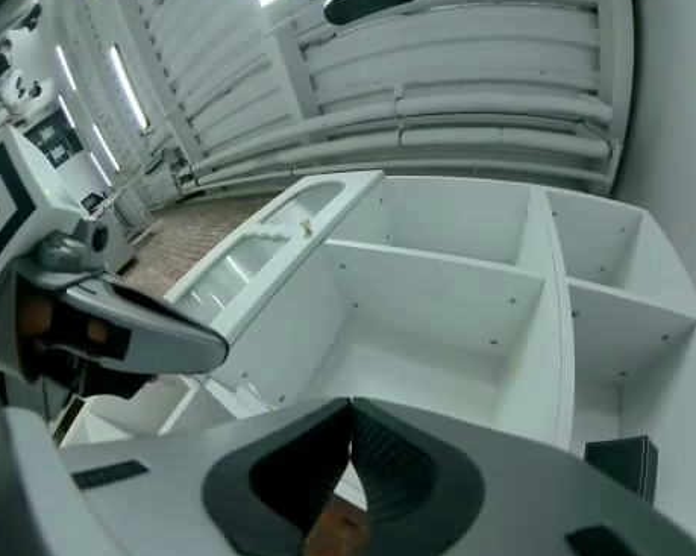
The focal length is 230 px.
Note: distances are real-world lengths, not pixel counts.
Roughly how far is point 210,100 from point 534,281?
9.991 ft

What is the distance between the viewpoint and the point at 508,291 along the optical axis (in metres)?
0.300

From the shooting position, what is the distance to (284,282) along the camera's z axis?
0.383 metres

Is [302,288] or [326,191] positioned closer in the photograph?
[302,288]

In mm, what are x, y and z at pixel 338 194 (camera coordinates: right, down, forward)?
(-23, -208, 555)

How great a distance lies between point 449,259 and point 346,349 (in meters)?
0.327

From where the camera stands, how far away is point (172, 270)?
1.345m

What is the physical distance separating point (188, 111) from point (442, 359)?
3510 millimetres

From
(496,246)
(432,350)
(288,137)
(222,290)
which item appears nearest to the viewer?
(222,290)

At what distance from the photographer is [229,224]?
158.1 cm

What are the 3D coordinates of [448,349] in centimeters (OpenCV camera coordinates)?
(21.9, 15.6, 46.3)

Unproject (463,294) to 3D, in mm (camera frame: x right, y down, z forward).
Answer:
(190, 27, 353)

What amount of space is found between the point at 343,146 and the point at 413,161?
419 millimetres

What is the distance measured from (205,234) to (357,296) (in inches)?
64.53

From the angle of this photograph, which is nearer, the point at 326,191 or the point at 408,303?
the point at 408,303

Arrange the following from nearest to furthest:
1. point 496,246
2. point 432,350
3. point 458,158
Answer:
1. point 432,350
2. point 496,246
3. point 458,158

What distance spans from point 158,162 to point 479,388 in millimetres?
4245

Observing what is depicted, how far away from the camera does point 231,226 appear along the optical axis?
1545 millimetres

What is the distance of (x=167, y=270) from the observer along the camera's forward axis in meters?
1.383

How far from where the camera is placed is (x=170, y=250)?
1656 millimetres

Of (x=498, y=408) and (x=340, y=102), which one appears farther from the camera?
(x=340, y=102)

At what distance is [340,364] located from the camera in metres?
0.508

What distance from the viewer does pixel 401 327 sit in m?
0.523
